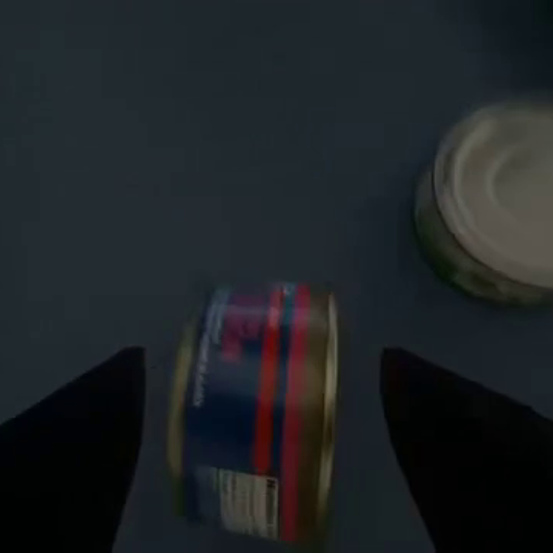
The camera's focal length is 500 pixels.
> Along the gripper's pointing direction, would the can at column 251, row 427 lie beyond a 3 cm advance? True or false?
False.
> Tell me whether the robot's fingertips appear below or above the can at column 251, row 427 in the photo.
Above.
